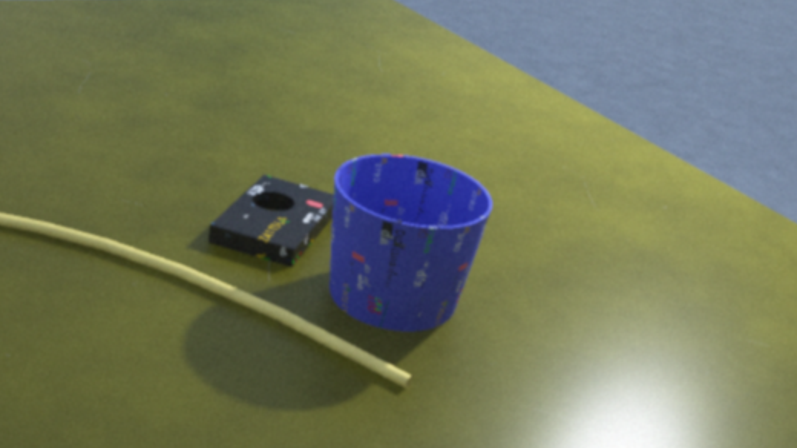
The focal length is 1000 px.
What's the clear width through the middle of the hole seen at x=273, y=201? 2.6 cm.
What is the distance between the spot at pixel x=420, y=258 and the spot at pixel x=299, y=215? 12.0 cm.
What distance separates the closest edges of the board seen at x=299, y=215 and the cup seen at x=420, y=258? 2.2 cm.
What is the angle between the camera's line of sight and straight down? 63 deg.
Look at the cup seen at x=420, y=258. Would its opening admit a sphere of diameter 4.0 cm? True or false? True.
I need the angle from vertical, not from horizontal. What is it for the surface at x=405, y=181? 5 deg.
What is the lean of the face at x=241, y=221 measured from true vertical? 90 deg.
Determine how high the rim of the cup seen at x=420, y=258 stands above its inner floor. 6.4 cm.
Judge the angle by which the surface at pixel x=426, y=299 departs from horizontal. 84 deg.
